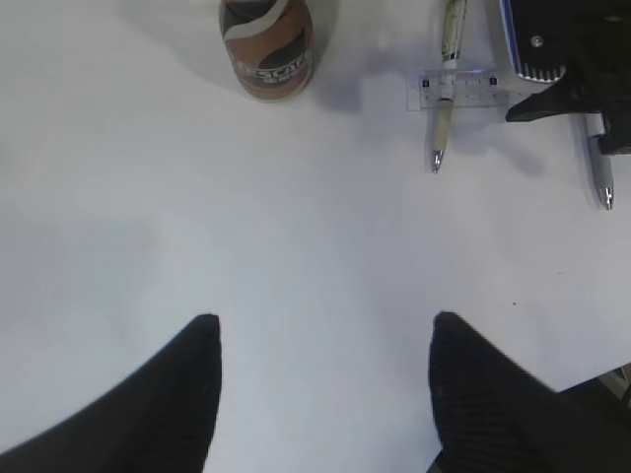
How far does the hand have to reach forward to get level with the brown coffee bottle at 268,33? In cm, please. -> 18.6 centimeters.
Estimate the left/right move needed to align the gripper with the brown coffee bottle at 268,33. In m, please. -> 0.030 meters to the left.
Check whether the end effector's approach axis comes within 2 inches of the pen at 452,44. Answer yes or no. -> No.
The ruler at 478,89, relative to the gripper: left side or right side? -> Right.
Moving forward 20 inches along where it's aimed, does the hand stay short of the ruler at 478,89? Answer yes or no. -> No.
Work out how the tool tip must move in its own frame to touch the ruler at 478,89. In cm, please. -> 11.8 centimeters to the right, 3.4 centimeters up, 27.8 centimeters forward.
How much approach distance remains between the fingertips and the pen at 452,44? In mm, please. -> 289 millimeters.
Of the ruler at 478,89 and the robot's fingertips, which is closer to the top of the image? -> The ruler at 478,89.
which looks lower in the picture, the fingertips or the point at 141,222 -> The fingertips.
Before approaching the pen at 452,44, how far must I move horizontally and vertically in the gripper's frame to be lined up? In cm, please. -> 9.8 centimeters to the right, 6.5 centimeters up.
